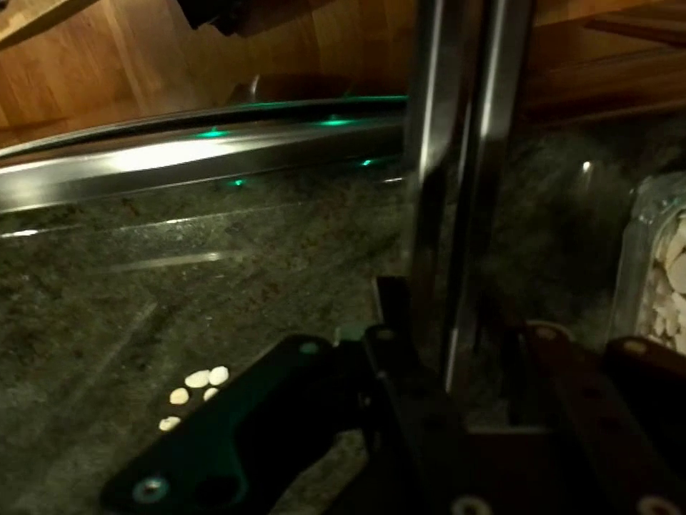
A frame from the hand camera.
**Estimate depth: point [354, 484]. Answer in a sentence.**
Point [354, 484] sits 85 millimeters from the camera.

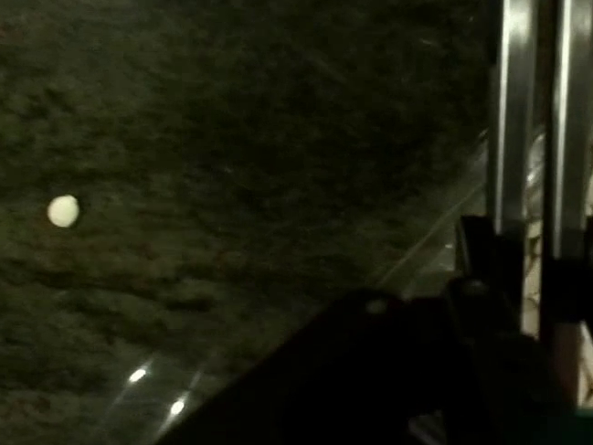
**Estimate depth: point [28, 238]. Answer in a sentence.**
Point [28, 238] sits 357 millimeters from the camera.

